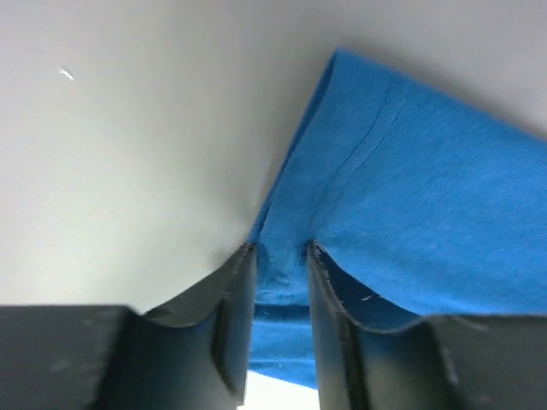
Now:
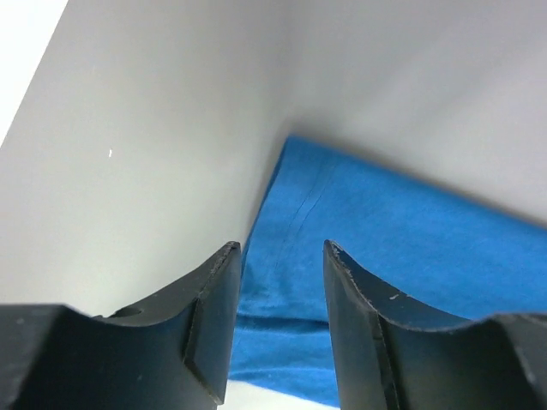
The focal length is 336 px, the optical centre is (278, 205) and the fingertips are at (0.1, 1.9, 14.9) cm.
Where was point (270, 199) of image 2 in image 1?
[301, 150]
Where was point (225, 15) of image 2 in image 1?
out of view
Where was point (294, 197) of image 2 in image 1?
[336, 148]
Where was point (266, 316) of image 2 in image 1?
[282, 305]
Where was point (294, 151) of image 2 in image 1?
[345, 74]
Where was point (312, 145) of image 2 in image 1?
[372, 66]
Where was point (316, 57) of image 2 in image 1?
out of view
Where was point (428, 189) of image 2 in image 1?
[530, 144]
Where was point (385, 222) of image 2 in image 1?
[458, 189]
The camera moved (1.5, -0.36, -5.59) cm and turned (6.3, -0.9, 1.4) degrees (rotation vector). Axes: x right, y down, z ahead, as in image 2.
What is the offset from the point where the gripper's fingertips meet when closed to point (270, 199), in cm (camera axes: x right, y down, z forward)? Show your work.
Match in image 1: (301, 150)
Lens distortion: small
Corrected for the turn = (301, 150) rotated by (-6.3, 0.9, -1.4) degrees = (305, 187)
Disparity in x = 305 - 270 = 35 px
Pixels from centre = 305 - 278 = 27 px
Depth = (focal length * move right - pixels from centre * move ahead) / disparity = (336 * 1.5 - 27 * (-5.59)) / 35 = (504 - (-150.93)) / 35 = 654.93 / 35 = 18.7 cm
Right of the camera = (x - centre x) * depth / focal length = (270 - 278) * 18.7 / 336 = -0.4 cm
Down from the camera = (y - centre y) * depth / focal length = (199 - 205) * 18.7 / 336 = -0.3 cm
Offset = (right, down, depth) - fingertips = (-0.4, -0.3, 18.7) - (0.1, 1.9, 14.9) = (-0.5, -2.2, 3.8) cm
Between the fingers? no
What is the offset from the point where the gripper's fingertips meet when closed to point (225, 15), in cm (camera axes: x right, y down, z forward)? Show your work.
Match in image 1: out of view, so can't triangulate
Depth ≈ 14.4 cm
Right of the camera = (x - centre x) * depth / focal length = (225 - 278) * 14.4 / 336 = -2.3 cm
Down from the camera = (y - centre y) * depth / focal length = (15 - 205) * 14.4 / 336 = -8.1 cm
Offset = (right, down, depth) - fingertips = (-2.3, -8.1, 14.4) - (0.1, 1.9, 14.9) = (-2.4, -10.0, -0.5) cm
Between the fingers? no
